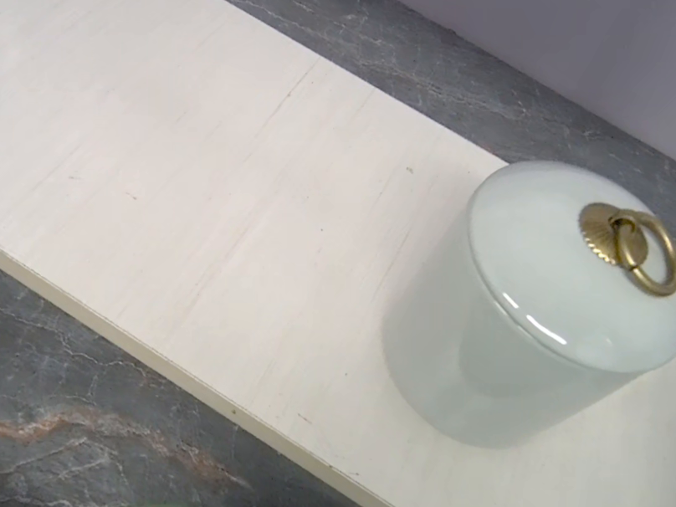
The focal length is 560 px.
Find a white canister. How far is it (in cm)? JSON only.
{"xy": [542, 309], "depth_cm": 16.0}
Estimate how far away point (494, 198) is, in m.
0.174
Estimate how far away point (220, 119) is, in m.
0.281
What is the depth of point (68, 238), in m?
0.234
